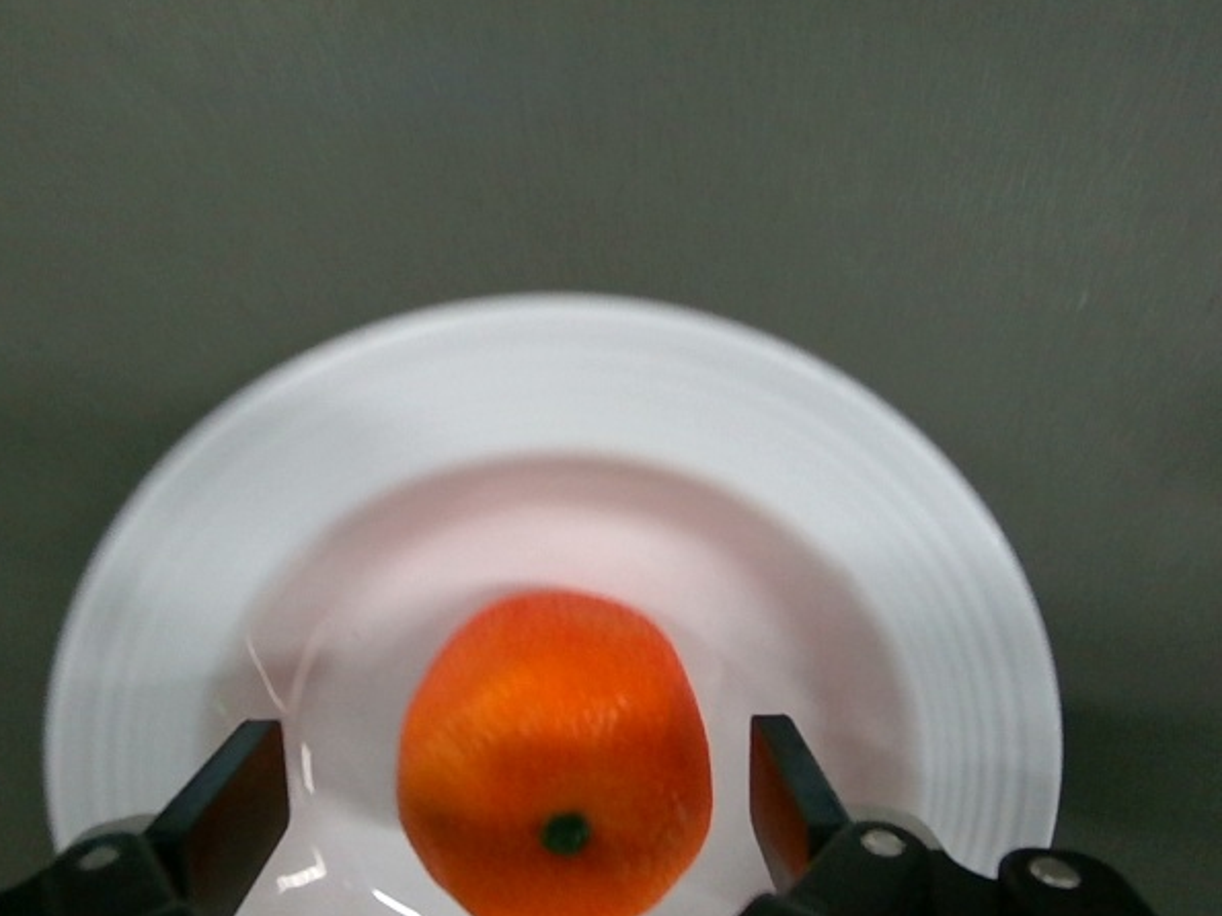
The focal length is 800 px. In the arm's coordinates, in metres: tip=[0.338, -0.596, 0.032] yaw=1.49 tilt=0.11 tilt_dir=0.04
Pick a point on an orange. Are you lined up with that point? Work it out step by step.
Orange: pixel (553, 777)
Where the gripper would land: (521, 769)
Offset right in the picture: about 0.007 m
Offset up in the picture: about 0.009 m
Picture right, in the arm's axes = (cos(yaw), sin(yaw)) = (cos(1.49), sin(1.49)) = (0.081, 0.997)
Picture up, in the arm's axes = (-sin(yaw), cos(yaw)) = (-0.997, 0.081)
Move = offset right * picture right + offset up * picture up = 0.007 * (0.081, 0.997) + 0.009 * (-0.997, 0.081) = (-0.008, 0.008) m
New position = tip + move = (0.338, -0.596) + (-0.008, 0.008) = (0.330, -0.588) m
Length of the move = sqrt((-0.008)^2 + 0.008^2) = 0.011 m
Lined up (within 0.02 m)? 0.011 < 0.02, so yes
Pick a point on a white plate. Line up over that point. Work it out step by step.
White plate: pixel (654, 454)
Where the gripper would land: (521, 769)
Offset right in the picture: about 0.030 m
Offset up in the picture: about 0.062 m
Picture right, in the arm's axes = (cos(yaw), sin(yaw)) = (cos(1.49), sin(1.49)) = (0.081, 0.997)
Picture up, in the arm's axes = (-sin(yaw), cos(yaw)) = (-0.997, 0.081)
Move = offset right * picture right + offset up * picture up = 0.030 * (0.081, 0.997) + 0.062 * (-0.997, 0.081) = (-0.059, 0.035) m
New position = tip + move = (0.338, -0.596) + (-0.059, 0.035) = (0.279, -0.561) m
Length of the move = sqrt((-0.059)^2 + 0.035^2) = 0.069 m
Lined up before moving (within 0.02 m)? 0.069 >= 0.02, so no
